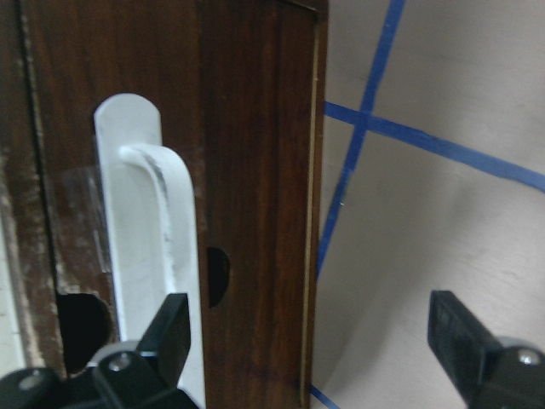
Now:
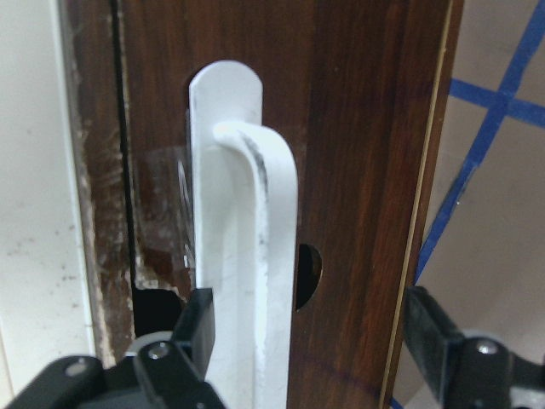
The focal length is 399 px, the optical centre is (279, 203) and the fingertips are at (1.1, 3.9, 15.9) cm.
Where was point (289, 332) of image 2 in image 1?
[201, 326]
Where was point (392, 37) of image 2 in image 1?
[269, 70]
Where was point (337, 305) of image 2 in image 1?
[249, 301]
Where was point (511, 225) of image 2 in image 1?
[382, 218]
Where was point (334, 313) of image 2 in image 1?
[247, 309]
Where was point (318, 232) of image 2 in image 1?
[224, 236]
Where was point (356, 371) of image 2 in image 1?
[274, 361]
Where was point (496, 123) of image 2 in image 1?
[361, 136]
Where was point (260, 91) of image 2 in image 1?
[157, 117]
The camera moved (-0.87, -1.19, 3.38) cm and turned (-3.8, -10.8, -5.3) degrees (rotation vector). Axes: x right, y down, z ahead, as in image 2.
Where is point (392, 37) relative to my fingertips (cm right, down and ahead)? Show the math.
Same point in image 1: (269, 70)
Lens distortion: small
Without the rotation = (269, 70) rotated by (3.8, 10.8, 5.3) degrees = (360, 41)
Parallax in x = 360 − 392 = -32 px
Pixels from centre = 360 − 279 = 81 px
Depth = (focal length × move right − pixels from centre × move ahead) / parallax = (399 × (-0.87) − 81 × 3.38) / (-32) = (-347.13 − 273.78) / (-32) = -620.91 / (-32) = 19.4 cm
Right of the camera = (x − centre x) × depth / focal length = (392 − 279) × 19.4 / 399 = 5.5 cm
Down from the camera = (y − centre y) × depth / focal length = (37 − 203) × 19.4 / 399 = -8.1 cm
From the fingertips = (right, down, depth) − fingertips = (5.5, -8.1, 19.4) − (1.1, 3.9, 15.9) = (4.4, -12.0, 3.5) cm
Between the fingers? no
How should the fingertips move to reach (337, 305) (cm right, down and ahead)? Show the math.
Same point in image 1: (249, 301)
Lens distortion: small
Without the rotation = (249, 301) rotated by (3.8, 10.8, 5.3) degrees = (317, 274)
Parallax in y = 274 − 305 = -31 px
Pixels from centre = 274 − 203 = 71 px
Depth = (focal length × move down − pixels from centre × move ahead) / parallax = (399 × (-1.19) − 71 × 3.38) / (-31) = (-474.81 − 239.98) / (-31) = -714.79 / (-31) = 23.1 cm
Right of the camera = (x − centre x) × depth / focal length = (337 − 279) × 23.1 / 399 = 3.4 cm
Down from the camera = (y − centre y) × depth / focal length = (305 − 203) × 23.1 / 399 = 5.9 cm
From the fingertips = (right, down, depth) − fingertips = (3.4, 5.9, 23.1) − (1.1, 3.9, 15.9) = (2.3, 2.0, 7.2) cm
Between the fingers? no
